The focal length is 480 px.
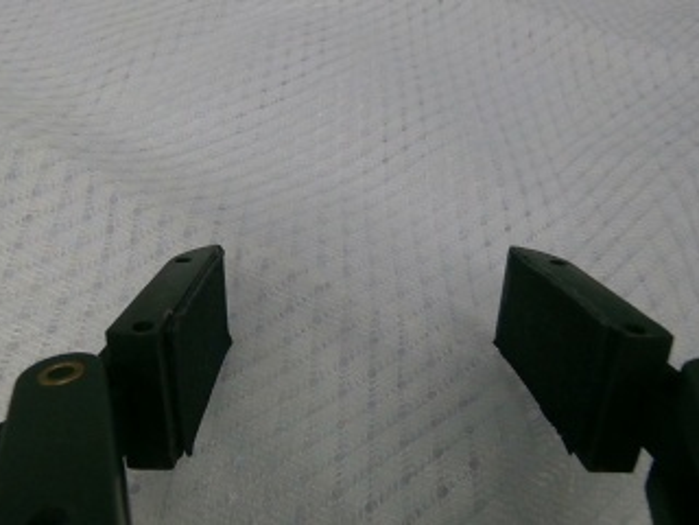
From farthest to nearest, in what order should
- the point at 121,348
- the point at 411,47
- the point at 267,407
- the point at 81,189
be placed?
the point at 411,47 → the point at 81,189 → the point at 267,407 → the point at 121,348

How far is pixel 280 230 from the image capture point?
13.1 centimetres

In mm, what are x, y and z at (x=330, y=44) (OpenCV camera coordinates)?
(-7, -79, 172)

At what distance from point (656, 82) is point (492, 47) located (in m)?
0.062

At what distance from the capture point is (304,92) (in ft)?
0.524

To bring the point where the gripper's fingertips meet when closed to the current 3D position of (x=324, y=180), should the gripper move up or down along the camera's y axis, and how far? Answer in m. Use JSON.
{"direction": "up", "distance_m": 0.031}

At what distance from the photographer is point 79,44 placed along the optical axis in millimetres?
159

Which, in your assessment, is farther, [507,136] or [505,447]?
[507,136]

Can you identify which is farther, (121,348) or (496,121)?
(496,121)

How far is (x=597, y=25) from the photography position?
0.645 ft

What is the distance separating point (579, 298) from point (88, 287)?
4.29 inches

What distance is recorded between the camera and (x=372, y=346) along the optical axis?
11.6cm

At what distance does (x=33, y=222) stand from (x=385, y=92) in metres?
0.116

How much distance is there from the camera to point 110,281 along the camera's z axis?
4.46 inches

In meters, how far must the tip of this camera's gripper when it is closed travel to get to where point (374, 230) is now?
0.027

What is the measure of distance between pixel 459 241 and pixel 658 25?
0.148 meters

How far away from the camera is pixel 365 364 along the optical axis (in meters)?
0.113

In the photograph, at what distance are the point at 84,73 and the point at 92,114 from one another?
19 millimetres

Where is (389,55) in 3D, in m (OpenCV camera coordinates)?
(0.014, -0.075, 0.173)

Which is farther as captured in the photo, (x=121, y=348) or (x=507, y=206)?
(x=507, y=206)

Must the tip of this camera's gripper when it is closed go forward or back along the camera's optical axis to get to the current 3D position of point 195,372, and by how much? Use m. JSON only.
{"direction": "back", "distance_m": 0.037}

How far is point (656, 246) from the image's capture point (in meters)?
0.139

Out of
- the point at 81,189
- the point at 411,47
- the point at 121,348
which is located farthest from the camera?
the point at 411,47

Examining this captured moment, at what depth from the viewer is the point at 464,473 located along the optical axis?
10.2 cm

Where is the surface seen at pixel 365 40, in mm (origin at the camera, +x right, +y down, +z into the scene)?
(6, -82, 175)

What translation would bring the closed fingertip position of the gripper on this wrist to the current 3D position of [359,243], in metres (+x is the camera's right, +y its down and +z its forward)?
(0.000, -0.012, 0.019)

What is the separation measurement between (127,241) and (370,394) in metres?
0.075
